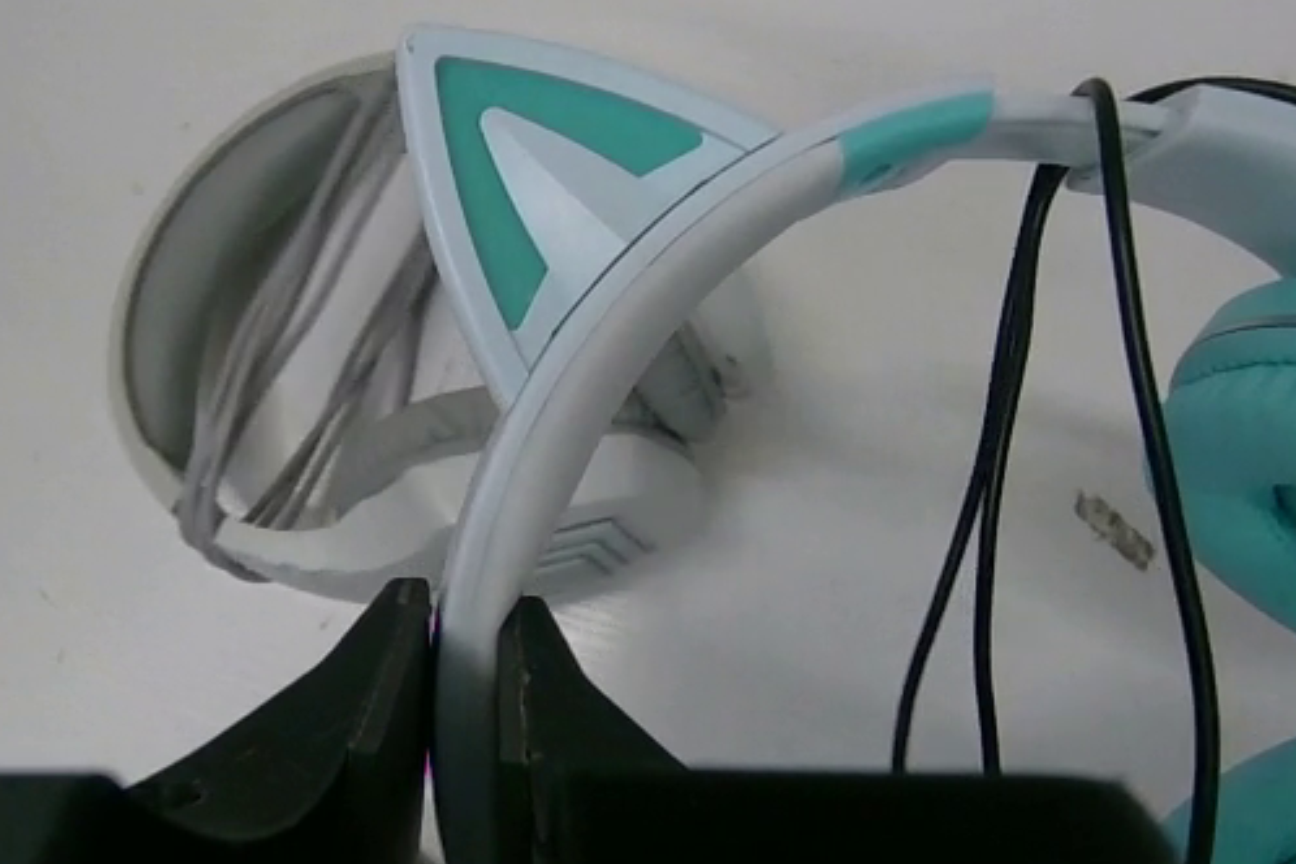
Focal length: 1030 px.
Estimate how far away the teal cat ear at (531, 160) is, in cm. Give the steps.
True span ~ 4.1 cm
Endpoints: (407, 34), (622, 251)
Span in pixels = sqrt((622 - 407)**2 + (251 - 34)**2) = 305 px
Depth = focal length * true span / span in pixels = 1030 * 4.1 / 305 = 13.8 cm
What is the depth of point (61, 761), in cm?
39.3
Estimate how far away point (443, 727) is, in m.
0.13
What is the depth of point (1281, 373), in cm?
14.9
